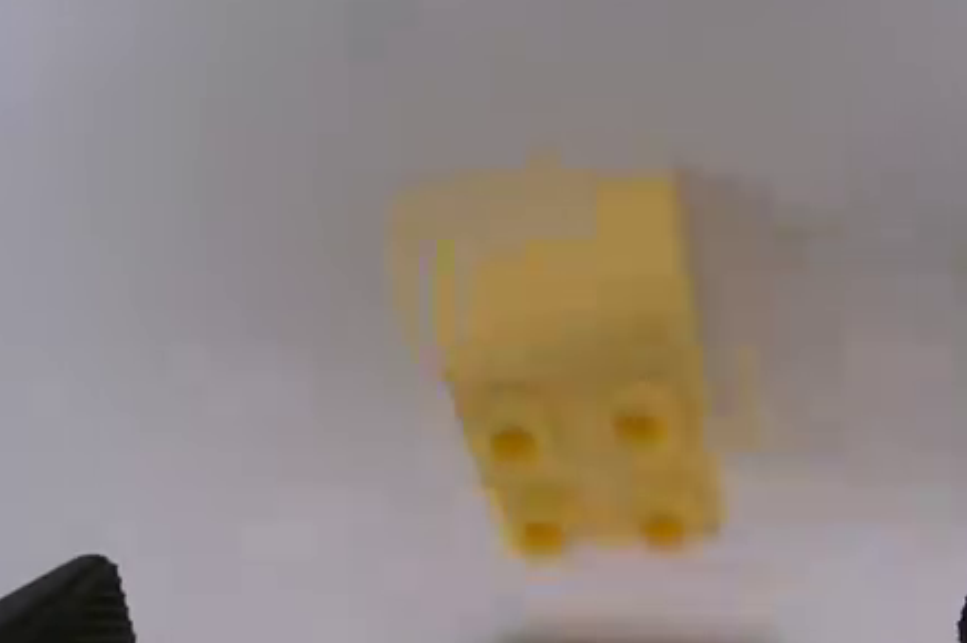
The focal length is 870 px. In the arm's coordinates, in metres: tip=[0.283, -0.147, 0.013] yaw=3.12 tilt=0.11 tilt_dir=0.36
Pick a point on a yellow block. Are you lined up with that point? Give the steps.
Yellow block: at (579, 364)
Where the gripper would land: (565, 469)
Error right in the picture ≈ 0.002 m
Error up in the picture ≈ 0.016 m
Picture right, in the arm's axes = (cos(yaw), sin(yaw)) = (cos(3.12), sin(3.12)) = (-1.000, 0.022)
Picture up, in the arm's axes = (-sin(yaw), cos(yaw)) = (-0.022, -1.000)
Move = error right × picture right + error up × picture up = 0.002 × (-1.000, 0.022) + 0.016 × (-0.022, -1.000) = (-0.002, -0.016) m
Target = tip + move = (0.283, -0.147) + (-0.002, -0.016) = (0.281, -0.163) m
Length of the move = √((-0.002)² + (-0.016)²) = 0.016 m
Lined up (within 0.02 m)? 0.016 < 0.02, so yes
